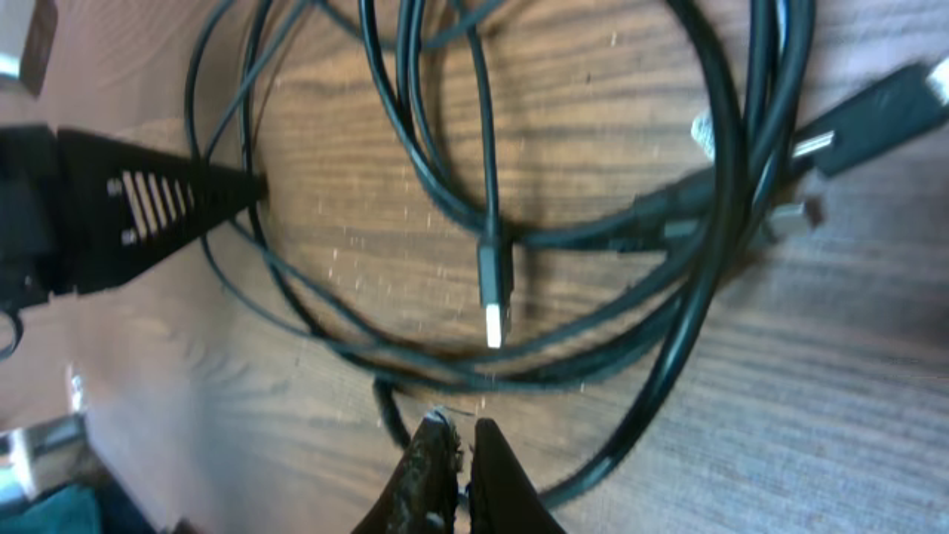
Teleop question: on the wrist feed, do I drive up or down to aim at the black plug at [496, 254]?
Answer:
Up, in its own frame.
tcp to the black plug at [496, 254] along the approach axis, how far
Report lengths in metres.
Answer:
0.058 m.
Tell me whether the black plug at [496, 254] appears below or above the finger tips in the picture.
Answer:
In the picture, the black plug at [496, 254] is above the finger tips.
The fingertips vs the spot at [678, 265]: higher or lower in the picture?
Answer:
In the picture, the fingertips appear lower than the spot at [678, 265].
